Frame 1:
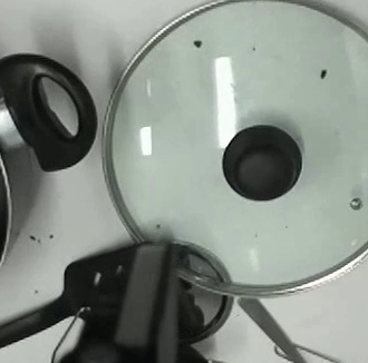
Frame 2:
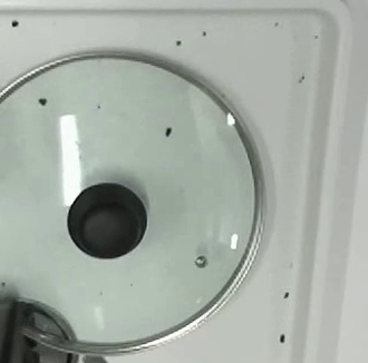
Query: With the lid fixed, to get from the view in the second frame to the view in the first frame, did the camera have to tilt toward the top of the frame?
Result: no
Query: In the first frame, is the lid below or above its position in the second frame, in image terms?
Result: above
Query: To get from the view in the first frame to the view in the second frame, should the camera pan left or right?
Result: right
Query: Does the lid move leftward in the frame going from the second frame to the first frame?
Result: no
